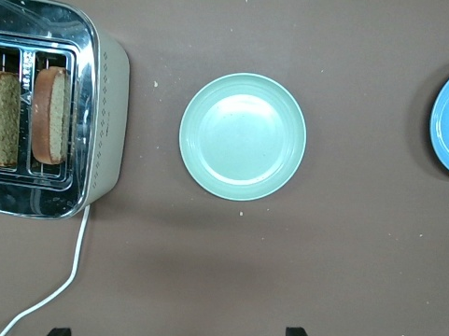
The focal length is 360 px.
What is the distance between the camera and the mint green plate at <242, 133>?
23.0in from the camera.

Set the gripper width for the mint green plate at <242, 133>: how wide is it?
About 7.8in, judging by the image.

